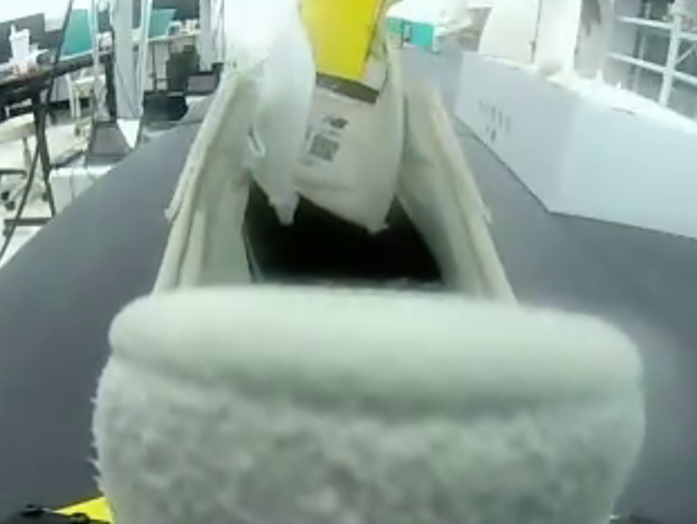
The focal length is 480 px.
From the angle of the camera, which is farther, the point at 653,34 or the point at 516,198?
the point at 653,34

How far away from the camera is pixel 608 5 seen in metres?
3.777

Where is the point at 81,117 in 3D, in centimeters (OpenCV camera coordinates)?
(-247.3, -142.3, 380.1)

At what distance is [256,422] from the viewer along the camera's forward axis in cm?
4.5

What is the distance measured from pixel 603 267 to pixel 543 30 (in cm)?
462.9

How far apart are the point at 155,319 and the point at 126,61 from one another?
7.389 ft

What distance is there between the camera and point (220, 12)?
326.1cm

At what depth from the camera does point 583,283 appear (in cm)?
26.8

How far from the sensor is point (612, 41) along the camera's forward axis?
3917 mm

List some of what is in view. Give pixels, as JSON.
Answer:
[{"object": "tongue", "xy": [355, 137]}]

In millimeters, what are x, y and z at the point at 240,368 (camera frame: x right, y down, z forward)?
(-11, 11, 46)

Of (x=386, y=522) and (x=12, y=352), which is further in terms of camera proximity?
(x=12, y=352)

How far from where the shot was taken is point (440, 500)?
0.043 m

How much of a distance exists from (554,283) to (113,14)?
2.135m

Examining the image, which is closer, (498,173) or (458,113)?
(498,173)

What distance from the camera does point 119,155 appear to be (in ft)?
5.852

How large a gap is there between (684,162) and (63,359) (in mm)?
465

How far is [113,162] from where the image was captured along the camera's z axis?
1787 millimetres
